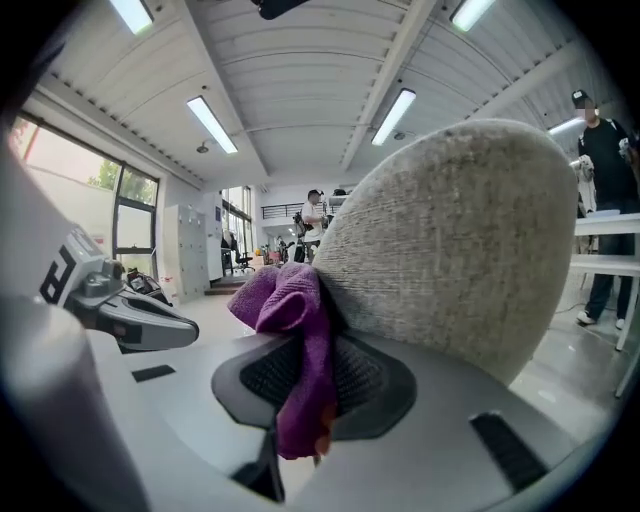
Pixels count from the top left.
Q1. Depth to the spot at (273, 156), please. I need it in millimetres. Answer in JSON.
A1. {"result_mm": 2964}

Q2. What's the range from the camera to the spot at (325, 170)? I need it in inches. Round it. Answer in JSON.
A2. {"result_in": 144}

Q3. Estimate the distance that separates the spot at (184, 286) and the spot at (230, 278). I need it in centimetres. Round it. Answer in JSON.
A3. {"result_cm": 131}

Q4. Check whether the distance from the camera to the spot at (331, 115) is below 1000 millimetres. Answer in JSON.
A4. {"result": false}

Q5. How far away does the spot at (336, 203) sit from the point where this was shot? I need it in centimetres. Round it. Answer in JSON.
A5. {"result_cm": 349}

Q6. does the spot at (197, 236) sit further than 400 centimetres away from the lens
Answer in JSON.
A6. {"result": false}

